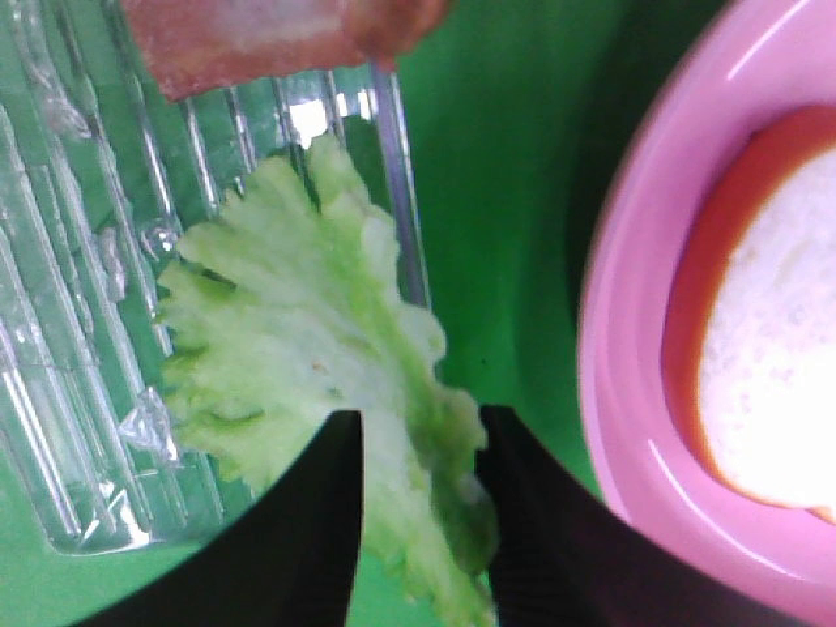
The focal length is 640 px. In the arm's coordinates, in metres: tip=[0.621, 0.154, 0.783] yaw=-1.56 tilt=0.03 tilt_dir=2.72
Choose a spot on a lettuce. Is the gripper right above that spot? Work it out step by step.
Lettuce: at (285, 312)
Spot straight below the gripper: (414, 333)
Offset right in the picture ~ -0.030 m
Offset up in the picture ~ 0.011 m
Picture right, in the arm's axes = (cos(yaw), sin(yaw)) = (cos(-1.56), sin(-1.56)) = (0.011, -1.000)
Picture up, in the arm's axes = (-sin(yaw), cos(yaw)) = (1.000, 0.011)
Move = offset right * picture right + offset up * picture up = -0.030 * (0.011, -1.000) + 0.011 * (1.000, 0.011) = (0.011, 0.030) m
Goal = tip + move = (0.621, 0.154) + (0.011, 0.030) = (0.632, 0.184) m
Length of the move = sqrt(0.011**2 + 0.030**2) = 0.032 m
Lined up (within 0.02 m)? 0.032 >= 0.02, so no
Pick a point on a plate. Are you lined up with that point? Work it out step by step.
Plate: at (762, 62)
Spot straight below the gripper: (414, 333)
Offset right in the picture ~ 0.070 m
Offset up in the picture ~ 0.069 m
Picture right, in the arm's axes = (cos(yaw), sin(yaw)) = (cos(-1.56), sin(-1.56)) = (0.011, -1.000)
Picture up, in the arm's axes = (-sin(yaw), cos(yaw)) = (1.000, 0.011)
Move = offset right * picture right + offset up * picture up = 0.070 * (0.011, -1.000) + 0.069 * (1.000, 0.011) = (0.070, -0.069) m
Goal = tip + move = (0.621, 0.154) + (0.070, -0.069) = (0.691, 0.085) m
Length of the move = sqrt(0.070**2 + (-0.069)**2) = 0.098 m
Lined up (within 0.02 m)? 0.098 >= 0.02, so no
